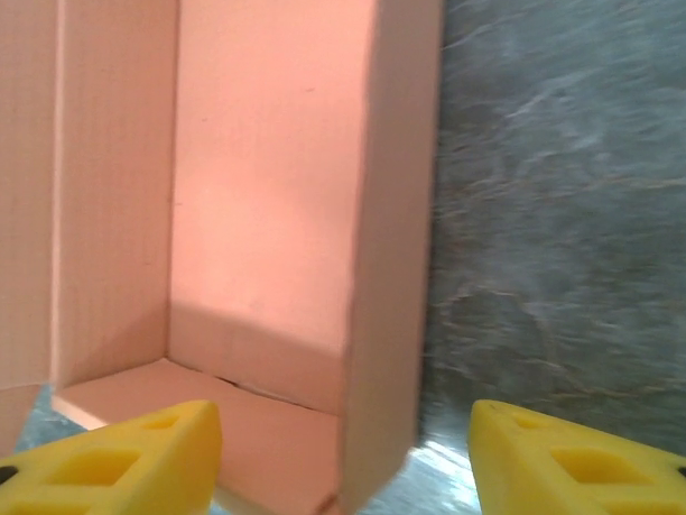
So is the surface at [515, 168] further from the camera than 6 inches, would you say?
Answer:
no
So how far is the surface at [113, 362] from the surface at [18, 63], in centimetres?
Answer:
roughly 9.5 centimetres
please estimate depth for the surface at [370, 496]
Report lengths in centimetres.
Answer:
roughly 9.3 centimetres
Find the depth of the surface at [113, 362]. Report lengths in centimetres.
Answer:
roughly 14.8 centimetres
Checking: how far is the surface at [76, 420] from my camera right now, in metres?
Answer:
roughly 0.124 metres
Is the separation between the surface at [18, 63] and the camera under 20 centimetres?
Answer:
yes
